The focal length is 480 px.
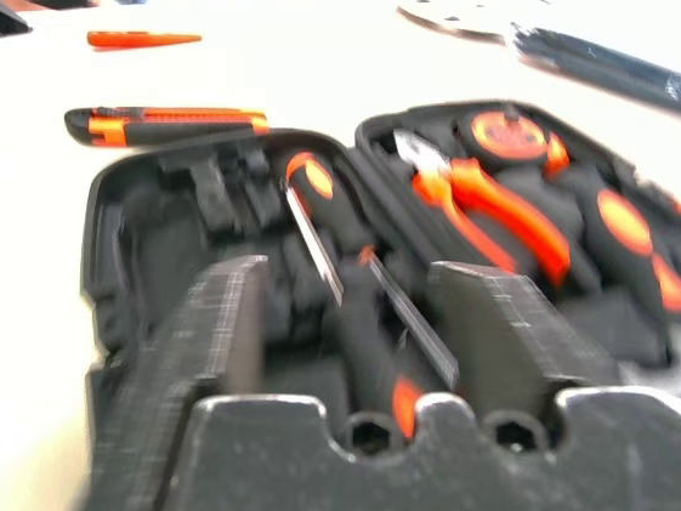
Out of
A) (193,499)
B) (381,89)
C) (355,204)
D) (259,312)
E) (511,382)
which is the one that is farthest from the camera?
(381,89)

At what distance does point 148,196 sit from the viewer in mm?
259

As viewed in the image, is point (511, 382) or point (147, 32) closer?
point (511, 382)

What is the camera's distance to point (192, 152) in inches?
10.68

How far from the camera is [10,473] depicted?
6.27 inches

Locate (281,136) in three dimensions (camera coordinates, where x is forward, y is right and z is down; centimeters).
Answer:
(28.7, -3.5, -7.1)

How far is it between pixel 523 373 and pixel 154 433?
2.10 inches

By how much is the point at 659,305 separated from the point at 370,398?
0.13 meters

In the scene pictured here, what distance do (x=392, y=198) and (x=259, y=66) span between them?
0.25 metres

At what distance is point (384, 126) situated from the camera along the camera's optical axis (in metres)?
0.31

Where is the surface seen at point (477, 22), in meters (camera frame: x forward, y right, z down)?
(0.538, 0.152, -0.259)

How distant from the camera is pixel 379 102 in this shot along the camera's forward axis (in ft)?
1.27

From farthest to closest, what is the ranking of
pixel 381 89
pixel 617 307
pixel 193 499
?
pixel 381 89 → pixel 617 307 → pixel 193 499

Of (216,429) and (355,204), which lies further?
(355,204)

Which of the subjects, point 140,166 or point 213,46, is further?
point 213,46

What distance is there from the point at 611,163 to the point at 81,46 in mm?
451

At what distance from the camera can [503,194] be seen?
254mm

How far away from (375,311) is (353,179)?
94 millimetres

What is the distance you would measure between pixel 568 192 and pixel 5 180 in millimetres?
327

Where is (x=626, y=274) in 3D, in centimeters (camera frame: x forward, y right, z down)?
(21.7, 12.7, 0.9)

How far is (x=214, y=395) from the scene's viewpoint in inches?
2.74

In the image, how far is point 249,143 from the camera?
282 mm

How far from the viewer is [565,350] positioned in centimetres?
7.1
